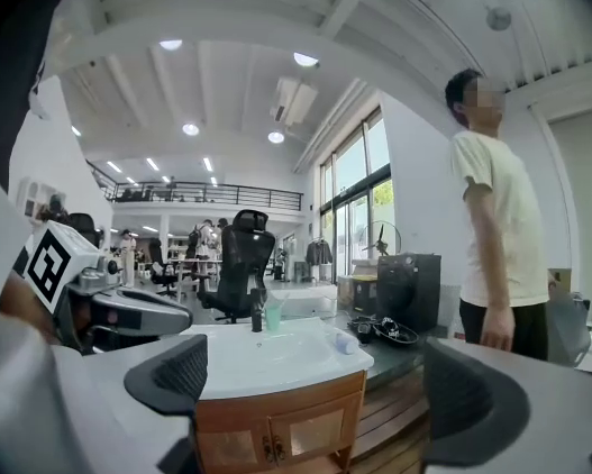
Compute the depth of the spot at pixel (x=240, y=364) in camera coordinates.
0.40 meters

The spot at pixel (x=380, y=384) — depth?
0.87 meters

What's the additional depth of the spot at pixel (x=324, y=233) compared with the spot at pixel (x=156, y=269)?
3.56 meters

distance from camera to the spot at pixel (x=409, y=260)?
1.60 meters

The spot at pixel (x=357, y=154) or the spot at pixel (x=408, y=209), farther from camera?
The spot at pixel (x=357, y=154)

Distance from the spot at pixel (x=408, y=209) to the spot at pixel (x=380, y=384)?
2.56 meters

what's the real distance the spot at pixel (x=324, y=233) to the spot at pixel (x=240, y=364)
5.97 meters

